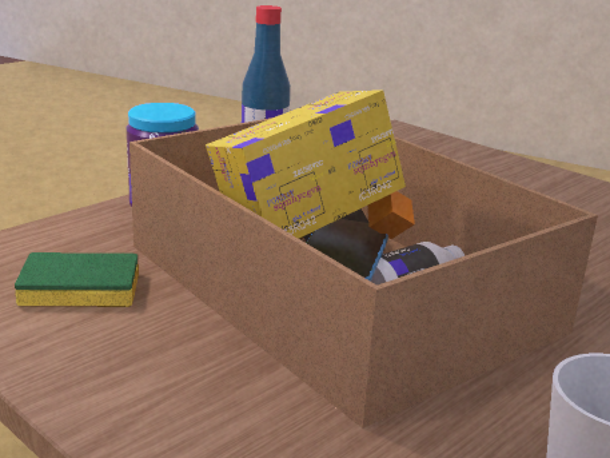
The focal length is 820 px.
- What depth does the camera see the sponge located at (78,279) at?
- around 77.0cm
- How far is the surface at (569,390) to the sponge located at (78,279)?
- around 45.6cm
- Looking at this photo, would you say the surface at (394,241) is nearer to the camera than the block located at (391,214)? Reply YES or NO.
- NO
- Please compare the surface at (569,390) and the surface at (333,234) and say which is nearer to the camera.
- the surface at (569,390)
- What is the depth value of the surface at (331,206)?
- around 74.7cm
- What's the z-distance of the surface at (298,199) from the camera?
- around 72.6cm
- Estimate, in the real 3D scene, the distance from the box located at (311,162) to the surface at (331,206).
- around 4.6cm
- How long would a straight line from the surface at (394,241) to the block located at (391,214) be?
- around 15.3cm
